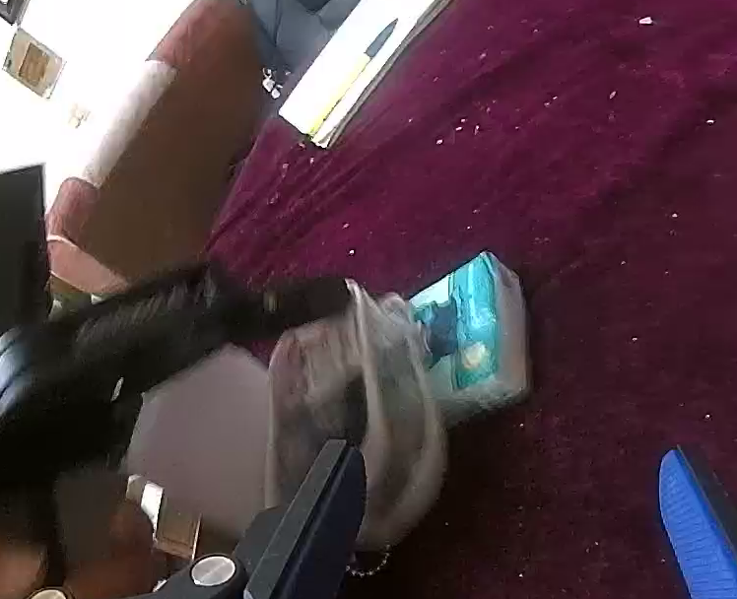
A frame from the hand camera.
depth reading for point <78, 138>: 254.7 centimeters
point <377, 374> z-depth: 20.8 centimeters
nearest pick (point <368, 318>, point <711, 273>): point <711, 273>
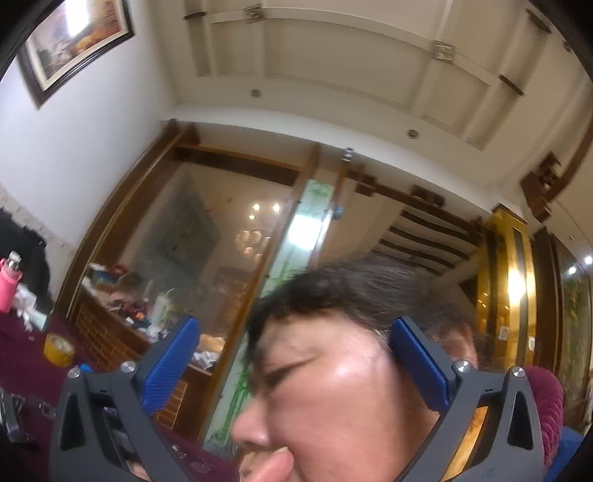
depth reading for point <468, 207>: 171.6 centimeters
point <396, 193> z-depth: 195.3 centimeters
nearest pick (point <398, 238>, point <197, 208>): point <197, 208>
